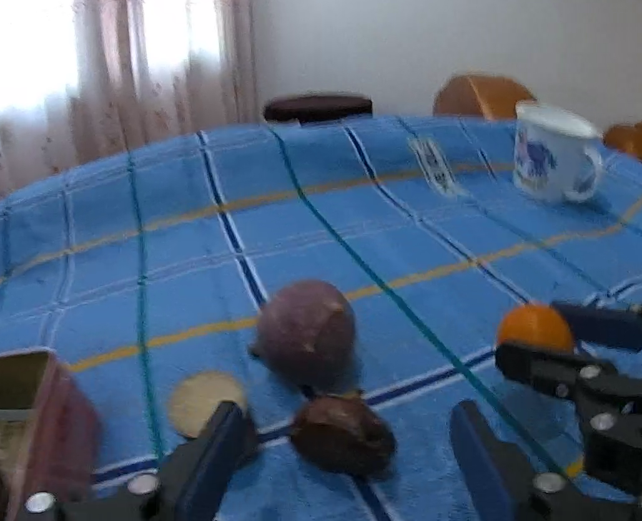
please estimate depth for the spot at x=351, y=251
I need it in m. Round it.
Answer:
Around 0.29 m
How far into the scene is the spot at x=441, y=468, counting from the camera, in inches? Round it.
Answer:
Around 5 in
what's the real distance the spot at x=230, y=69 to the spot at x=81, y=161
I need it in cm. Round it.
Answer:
Around 118 cm
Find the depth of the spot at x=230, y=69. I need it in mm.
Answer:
Around 1982 mm
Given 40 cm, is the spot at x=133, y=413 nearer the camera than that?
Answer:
Yes
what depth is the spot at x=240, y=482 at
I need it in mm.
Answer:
Around 137 mm
